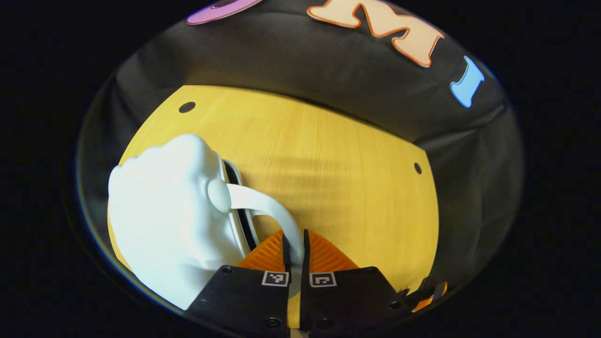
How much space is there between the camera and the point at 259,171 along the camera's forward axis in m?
0.284

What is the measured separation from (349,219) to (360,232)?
0.151 ft

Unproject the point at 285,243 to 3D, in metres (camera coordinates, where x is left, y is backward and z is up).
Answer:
(0.013, -0.112, -0.070)

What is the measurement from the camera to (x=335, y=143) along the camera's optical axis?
14.71 inches

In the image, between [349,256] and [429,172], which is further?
[429,172]

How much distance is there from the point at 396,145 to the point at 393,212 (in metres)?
0.285

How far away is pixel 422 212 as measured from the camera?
14.52 inches

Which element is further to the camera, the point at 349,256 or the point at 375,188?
the point at 375,188

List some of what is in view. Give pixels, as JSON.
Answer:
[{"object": "little pale suitcase", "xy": [159, 220]}]

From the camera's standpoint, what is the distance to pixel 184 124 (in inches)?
10.95

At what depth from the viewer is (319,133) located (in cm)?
37.2

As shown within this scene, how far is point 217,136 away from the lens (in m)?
0.292

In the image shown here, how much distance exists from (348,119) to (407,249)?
0.474 m

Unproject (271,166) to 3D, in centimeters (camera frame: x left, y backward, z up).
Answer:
(5.9, -29.5, 0.8)

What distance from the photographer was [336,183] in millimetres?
325

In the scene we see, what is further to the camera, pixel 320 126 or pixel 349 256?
pixel 320 126

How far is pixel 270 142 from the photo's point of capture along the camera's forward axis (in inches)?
12.54

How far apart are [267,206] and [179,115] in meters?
0.393
